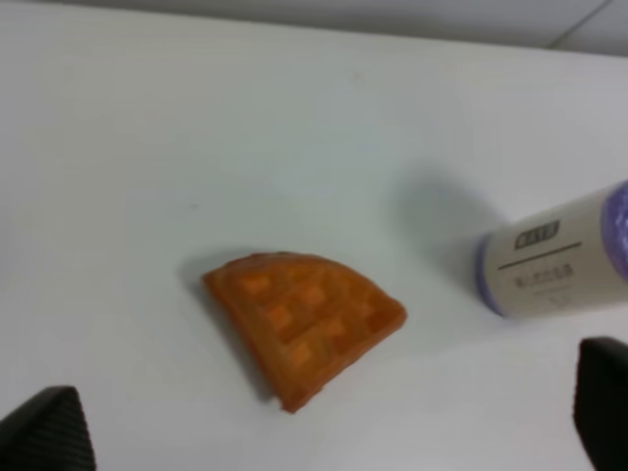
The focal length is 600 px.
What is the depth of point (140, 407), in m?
0.28
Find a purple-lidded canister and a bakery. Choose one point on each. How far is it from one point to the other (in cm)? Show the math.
Purple-lidded canister: pixel (549, 259), depth ≈ 32.0 cm
Bakery: pixel (305, 325), depth ≈ 29.5 cm
Gap in the image plane ≈ 13.4 cm
Depth gap = 32.0 - 29.5 = 2.5 cm
Distance = √(gap in the image plane² + depth gap²) = √(13.4² + 2.5²) = 13.6 cm
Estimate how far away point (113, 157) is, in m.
0.32
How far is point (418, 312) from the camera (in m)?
0.35
